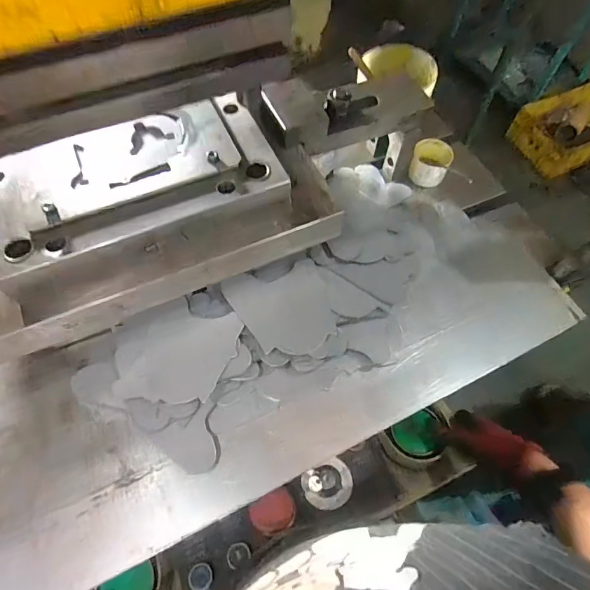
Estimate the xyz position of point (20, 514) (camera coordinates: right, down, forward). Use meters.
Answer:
(-0.321, 0.257, 0.484)

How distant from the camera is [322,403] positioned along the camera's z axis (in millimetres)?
551

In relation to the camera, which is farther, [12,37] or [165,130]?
[165,130]

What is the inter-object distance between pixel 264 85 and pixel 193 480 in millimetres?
490

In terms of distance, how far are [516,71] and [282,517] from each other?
232.1cm

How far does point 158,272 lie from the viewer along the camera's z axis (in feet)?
1.570

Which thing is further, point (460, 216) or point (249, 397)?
point (460, 216)

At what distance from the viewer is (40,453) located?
51.1cm

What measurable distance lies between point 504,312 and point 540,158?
177.9cm

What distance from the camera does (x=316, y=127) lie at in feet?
1.843

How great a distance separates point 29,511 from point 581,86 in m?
2.642

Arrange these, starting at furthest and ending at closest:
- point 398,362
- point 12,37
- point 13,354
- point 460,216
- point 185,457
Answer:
point 460,216 → point 398,362 → point 185,457 → point 13,354 → point 12,37

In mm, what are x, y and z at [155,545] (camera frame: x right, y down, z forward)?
(-158, 285, 470)

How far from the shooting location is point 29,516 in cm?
48.2

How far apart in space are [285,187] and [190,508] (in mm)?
390

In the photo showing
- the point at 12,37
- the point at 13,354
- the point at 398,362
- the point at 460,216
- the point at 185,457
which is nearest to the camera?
the point at 12,37

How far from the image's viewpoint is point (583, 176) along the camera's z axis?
6.654ft

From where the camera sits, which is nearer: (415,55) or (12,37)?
(12,37)

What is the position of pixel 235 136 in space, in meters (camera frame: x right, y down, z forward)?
(-0.072, -0.190, 0.494)

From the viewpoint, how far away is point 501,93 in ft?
6.928

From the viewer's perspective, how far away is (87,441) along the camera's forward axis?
1.684 feet

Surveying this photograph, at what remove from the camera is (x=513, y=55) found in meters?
2.055

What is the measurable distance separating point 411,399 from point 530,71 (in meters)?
2.165
